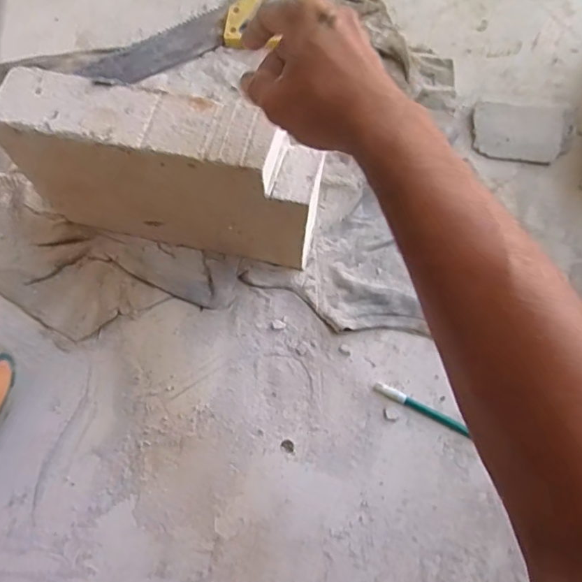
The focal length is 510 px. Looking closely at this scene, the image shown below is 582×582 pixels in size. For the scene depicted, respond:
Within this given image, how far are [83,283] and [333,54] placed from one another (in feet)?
1.502

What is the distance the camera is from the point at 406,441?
57.8 cm

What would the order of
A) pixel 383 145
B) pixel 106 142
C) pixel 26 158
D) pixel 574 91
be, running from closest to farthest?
pixel 383 145 < pixel 106 142 < pixel 26 158 < pixel 574 91

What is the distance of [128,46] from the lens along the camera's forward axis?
0.753 meters

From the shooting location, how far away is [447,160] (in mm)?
274

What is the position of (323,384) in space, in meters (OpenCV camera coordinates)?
(0.038, 0.109, 0.600)

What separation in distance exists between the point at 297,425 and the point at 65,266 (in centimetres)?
35.3

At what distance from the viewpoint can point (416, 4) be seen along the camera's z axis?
2.604 feet

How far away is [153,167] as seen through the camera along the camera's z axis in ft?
1.636

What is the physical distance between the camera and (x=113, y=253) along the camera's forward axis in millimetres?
636

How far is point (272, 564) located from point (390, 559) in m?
0.122

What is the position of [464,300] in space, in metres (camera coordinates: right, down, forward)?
(0.083, 0.004, 0.249)

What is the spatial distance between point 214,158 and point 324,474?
0.355m

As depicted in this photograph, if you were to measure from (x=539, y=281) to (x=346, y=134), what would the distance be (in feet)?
0.426

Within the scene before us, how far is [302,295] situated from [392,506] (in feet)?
0.837

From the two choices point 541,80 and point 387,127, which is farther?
point 541,80

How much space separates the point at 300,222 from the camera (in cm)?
53.4

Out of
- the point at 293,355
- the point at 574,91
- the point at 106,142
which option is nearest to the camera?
the point at 106,142

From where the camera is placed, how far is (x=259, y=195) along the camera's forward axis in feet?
1.643

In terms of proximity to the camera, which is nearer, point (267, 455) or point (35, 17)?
point (267, 455)

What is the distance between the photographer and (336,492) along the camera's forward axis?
55.9cm

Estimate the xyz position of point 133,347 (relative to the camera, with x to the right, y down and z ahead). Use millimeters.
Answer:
(-192, 68, 614)

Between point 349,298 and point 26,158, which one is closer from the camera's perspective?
point 26,158
